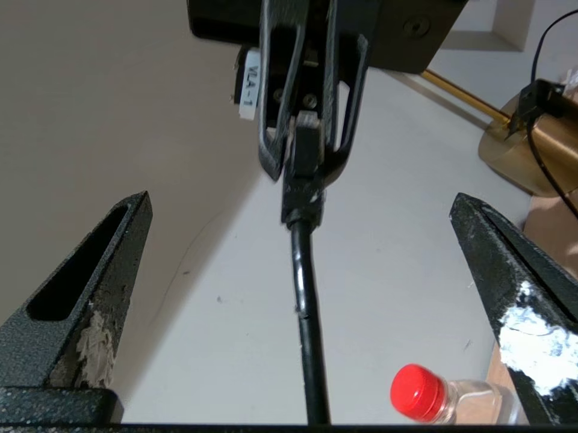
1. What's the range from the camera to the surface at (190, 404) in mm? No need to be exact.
around 378 millimetres
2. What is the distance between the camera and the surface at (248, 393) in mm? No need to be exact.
around 398 millimetres
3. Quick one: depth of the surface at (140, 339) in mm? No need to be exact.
around 382 millimetres
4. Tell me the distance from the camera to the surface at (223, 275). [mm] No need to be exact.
around 427 millimetres
